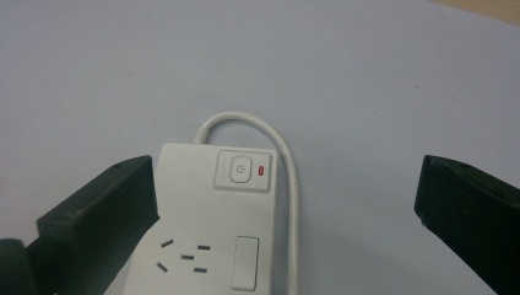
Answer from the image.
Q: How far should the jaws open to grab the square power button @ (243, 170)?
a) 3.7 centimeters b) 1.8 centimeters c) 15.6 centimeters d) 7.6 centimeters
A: a)
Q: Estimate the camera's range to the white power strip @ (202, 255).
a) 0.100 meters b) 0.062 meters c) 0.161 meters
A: c)
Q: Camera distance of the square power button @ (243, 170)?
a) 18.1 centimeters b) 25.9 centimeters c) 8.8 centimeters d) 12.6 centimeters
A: a)
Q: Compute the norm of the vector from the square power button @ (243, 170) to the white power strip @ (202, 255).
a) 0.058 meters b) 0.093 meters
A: a)
